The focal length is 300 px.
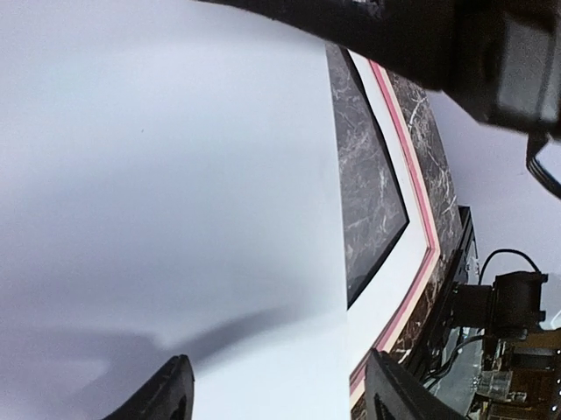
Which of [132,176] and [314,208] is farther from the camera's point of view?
[314,208]

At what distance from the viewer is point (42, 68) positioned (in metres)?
0.10

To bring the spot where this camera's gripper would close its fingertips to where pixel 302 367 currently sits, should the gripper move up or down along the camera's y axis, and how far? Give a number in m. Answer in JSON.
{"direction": "down", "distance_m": 0.042}

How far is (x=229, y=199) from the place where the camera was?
154 mm

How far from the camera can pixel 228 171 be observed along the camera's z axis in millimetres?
155

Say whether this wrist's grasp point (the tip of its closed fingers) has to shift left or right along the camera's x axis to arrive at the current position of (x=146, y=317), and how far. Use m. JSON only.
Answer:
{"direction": "left", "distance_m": 0.058}

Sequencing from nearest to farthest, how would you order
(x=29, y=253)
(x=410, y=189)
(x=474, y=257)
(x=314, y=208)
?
(x=29, y=253) < (x=314, y=208) < (x=410, y=189) < (x=474, y=257)

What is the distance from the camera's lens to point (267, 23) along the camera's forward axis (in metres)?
0.18

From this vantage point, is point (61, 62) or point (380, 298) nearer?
point (61, 62)

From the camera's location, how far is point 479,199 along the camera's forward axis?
47.5 cm

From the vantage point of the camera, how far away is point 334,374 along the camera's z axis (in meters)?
0.18

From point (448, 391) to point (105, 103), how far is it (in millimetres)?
599

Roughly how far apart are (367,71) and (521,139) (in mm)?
334

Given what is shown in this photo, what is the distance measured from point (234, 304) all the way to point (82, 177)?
9.5 centimetres

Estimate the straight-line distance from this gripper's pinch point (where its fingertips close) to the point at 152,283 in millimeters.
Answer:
68

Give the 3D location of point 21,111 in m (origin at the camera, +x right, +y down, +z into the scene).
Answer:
(-0.105, -0.042, 0.090)

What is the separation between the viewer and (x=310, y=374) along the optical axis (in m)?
0.17

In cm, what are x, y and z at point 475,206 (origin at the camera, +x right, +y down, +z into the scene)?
(38.8, -0.8, 48.7)

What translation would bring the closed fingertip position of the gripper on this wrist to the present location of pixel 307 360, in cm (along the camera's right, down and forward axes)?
(1.9, 3.9, 7.8)

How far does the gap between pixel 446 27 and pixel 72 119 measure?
0.14 metres

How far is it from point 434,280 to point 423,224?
3.79 inches

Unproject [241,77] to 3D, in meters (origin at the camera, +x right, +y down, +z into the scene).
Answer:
(-0.018, -0.079, 0.165)

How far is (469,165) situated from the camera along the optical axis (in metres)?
0.46

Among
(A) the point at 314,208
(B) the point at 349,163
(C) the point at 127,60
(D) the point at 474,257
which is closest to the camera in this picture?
(C) the point at 127,60

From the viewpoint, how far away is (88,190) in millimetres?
110

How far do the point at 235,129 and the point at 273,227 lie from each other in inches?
2.31

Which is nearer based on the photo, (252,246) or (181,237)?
(181,237)
